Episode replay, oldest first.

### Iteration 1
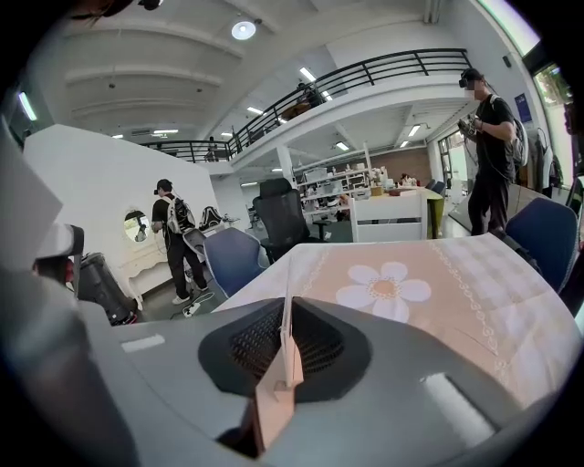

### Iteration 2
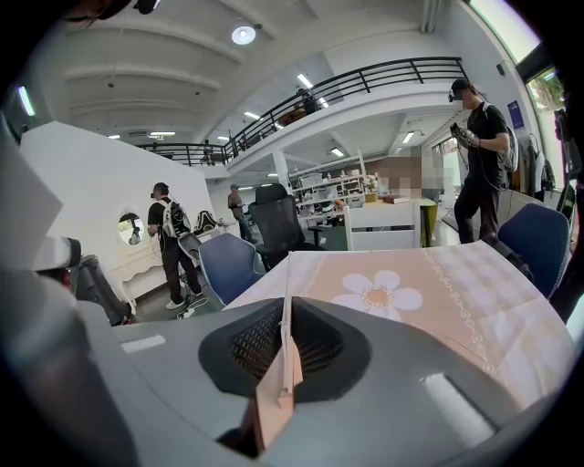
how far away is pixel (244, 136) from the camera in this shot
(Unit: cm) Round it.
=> 401 cm
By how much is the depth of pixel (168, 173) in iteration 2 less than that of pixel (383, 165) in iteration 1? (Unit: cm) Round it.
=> 329 cm
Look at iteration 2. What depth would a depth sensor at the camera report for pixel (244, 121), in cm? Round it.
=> 541 cm
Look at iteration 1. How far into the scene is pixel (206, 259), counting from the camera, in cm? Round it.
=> 75 cm
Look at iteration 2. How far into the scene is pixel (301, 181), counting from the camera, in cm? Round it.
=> 349 cm
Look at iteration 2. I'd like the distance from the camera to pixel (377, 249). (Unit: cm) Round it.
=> 63 cm
